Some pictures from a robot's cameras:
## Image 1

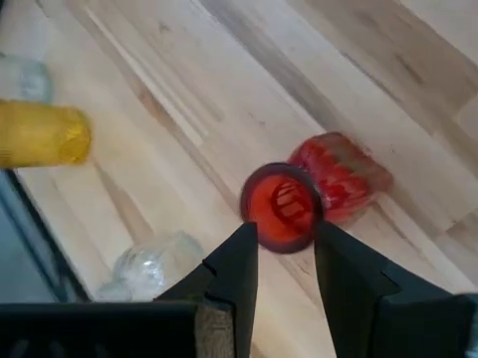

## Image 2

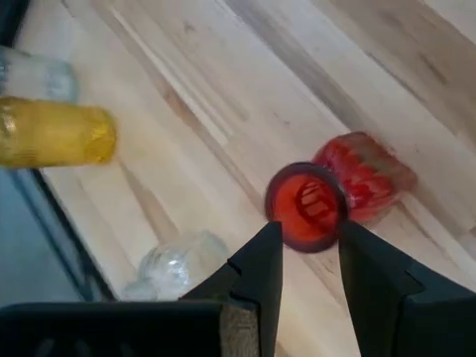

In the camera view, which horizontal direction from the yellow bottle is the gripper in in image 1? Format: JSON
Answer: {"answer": "right"}
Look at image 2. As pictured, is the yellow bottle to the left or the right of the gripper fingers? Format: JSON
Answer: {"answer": "left"}
